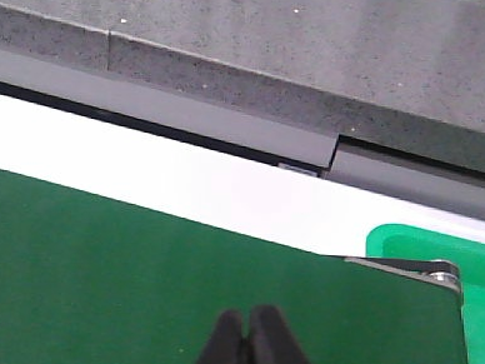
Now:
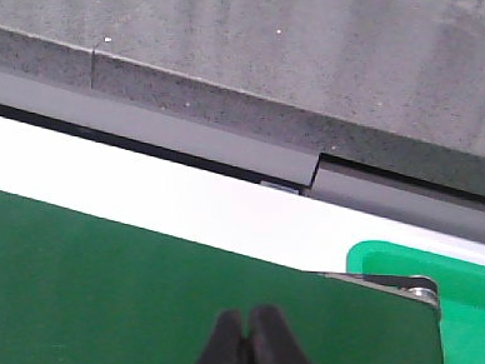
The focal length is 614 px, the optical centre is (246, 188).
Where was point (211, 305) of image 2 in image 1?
[229, 289]
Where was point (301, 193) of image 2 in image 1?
[320, 175]
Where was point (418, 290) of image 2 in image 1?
[439, 275]
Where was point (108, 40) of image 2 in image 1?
[124, 21]
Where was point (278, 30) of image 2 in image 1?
[295, 10]
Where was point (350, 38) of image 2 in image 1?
[370, 17]
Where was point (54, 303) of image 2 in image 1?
[71, 286]
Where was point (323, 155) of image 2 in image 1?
[341, 137]
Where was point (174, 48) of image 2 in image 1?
[190, 28]
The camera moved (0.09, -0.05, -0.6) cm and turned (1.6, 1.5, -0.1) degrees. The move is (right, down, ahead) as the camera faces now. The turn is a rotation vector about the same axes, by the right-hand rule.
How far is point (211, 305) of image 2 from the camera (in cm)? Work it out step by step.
Same point in image 1: (229, 289)
Lens distortion: small
Without the rotation = (229, 289) rotated by (-1.6, -1.5, 0.1) degrees = (213, 307)
Disparity in x = 213 - 211 = 2 px, too small to triangulate
Depth ≈ 36.7 cm
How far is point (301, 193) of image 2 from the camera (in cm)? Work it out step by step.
Same point in image 1: (320, 175)
Lens distortion: small
Without the rotation = (320, 175) rotated by (-1.6, -1.5, 0.1) degrees = (304, 192)
Disparity in x = 304 - 301 = 3 px, too small to triangulate
Depth ≈ 61.2 cm
